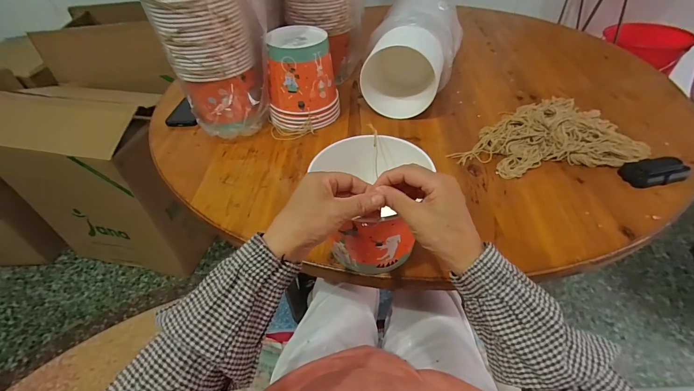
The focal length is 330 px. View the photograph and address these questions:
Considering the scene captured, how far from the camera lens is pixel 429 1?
867 millimetres

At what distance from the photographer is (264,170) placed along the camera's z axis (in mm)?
660

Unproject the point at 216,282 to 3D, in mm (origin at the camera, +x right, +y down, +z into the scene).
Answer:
(-112, 75, 286)

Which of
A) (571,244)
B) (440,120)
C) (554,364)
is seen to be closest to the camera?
(554,364)

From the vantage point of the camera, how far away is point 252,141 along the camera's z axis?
735 millimetres

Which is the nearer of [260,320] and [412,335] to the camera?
[260,320]

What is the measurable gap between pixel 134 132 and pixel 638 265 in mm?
1882

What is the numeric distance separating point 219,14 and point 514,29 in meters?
1.00

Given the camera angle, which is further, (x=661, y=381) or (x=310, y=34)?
(x=661, y=381)

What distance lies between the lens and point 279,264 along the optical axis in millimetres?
290

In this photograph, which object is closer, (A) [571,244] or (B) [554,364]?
(B) [554,364]

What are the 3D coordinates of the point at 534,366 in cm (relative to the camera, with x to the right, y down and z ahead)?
(15.0, 13.8, 26.8)

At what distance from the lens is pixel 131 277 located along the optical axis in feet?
4.59

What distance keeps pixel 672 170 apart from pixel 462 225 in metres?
0.53

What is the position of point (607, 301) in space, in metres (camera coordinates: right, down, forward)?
(0.953, 0.387, 1.217)

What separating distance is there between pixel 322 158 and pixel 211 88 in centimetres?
37.2

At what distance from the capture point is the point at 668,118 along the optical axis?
2.257ft

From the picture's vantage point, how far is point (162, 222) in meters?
1.21

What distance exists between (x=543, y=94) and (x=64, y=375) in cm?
169.9

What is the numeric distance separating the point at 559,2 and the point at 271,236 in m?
1.77

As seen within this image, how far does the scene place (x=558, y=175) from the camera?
0.60 metres

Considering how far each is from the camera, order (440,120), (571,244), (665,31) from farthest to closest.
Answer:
(665,31)
(440,120)
(571,244)

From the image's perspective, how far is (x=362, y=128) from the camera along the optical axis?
0.75 m
